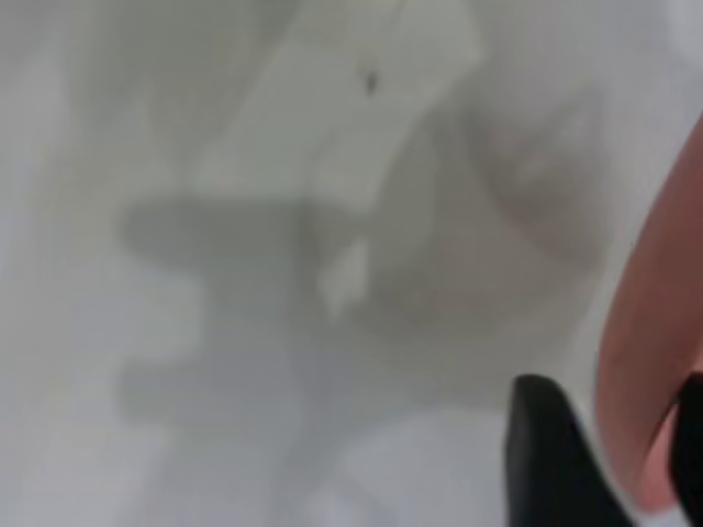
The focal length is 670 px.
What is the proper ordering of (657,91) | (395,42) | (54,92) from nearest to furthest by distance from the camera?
1. (54,92)
2. (395,42)
3. (657,91)

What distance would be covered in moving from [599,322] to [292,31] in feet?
0.64

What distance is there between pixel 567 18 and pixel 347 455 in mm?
223

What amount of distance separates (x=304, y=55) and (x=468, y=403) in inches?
6.80

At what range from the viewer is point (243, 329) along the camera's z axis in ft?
0.95

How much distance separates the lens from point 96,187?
272 millimetres

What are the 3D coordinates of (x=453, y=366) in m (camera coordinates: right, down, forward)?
(0.044, 0.044, 0.312)

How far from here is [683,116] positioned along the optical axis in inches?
12.79

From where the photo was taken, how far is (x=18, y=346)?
270 mm

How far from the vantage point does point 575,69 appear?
31.3cm

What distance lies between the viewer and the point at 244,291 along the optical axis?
0.945ft

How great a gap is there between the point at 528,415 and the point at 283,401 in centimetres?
20.0

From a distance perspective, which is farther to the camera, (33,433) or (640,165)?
(640,165)

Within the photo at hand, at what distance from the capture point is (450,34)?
29.9 cm

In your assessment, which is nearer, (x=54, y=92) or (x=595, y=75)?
(x=54, y=92)

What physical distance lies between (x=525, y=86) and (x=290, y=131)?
110 millimetres

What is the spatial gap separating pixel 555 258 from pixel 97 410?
214mm

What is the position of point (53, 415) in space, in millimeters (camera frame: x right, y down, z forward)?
(-124, 58, 275)

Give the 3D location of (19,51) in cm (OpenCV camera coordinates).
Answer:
(-13.1, -8.5, 26.2)

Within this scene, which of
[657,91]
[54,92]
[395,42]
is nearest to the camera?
[54,92]

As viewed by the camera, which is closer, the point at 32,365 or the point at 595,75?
the point at 32,365

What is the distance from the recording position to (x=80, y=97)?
268mm

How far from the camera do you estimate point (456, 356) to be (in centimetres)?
31.1
